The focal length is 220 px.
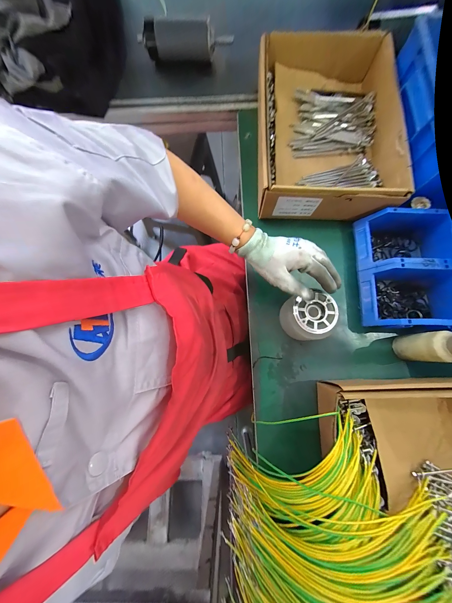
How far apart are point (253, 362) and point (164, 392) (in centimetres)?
25.7

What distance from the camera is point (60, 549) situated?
153mm

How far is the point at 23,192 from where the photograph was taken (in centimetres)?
11.1

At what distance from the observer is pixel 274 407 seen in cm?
40.5

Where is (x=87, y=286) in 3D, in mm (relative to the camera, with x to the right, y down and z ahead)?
(-84, -9, 135)

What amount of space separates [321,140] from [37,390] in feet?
1.986

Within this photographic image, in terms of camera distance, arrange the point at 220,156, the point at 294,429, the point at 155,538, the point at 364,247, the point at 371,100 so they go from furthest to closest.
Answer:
the point at 220,156 → the point at 155,538 → the point at 371,100 → the point at 364,247 → the point at 294,429

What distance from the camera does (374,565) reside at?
274 mm

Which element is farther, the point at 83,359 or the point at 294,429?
the point at 294,429

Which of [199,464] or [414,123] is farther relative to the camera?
[199,464]

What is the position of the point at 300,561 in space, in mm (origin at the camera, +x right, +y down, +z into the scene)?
(100, 351, 300)

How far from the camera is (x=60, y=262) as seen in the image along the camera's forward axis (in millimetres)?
121

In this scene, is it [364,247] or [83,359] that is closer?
[83,359]

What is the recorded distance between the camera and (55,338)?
0.407 ft

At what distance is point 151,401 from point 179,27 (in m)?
0.814

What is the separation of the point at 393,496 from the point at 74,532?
1.349ft

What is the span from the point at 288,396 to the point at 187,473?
2.478 ft

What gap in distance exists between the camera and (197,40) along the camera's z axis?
0.560 m

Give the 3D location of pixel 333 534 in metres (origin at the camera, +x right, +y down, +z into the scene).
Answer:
(0.140, 0.303, 0.290)

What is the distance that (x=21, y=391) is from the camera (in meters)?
0.116

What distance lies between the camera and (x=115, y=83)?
22.36 inches

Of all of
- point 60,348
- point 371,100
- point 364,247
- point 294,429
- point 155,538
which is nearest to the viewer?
point 60,348

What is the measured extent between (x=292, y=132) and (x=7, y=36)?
0.620m
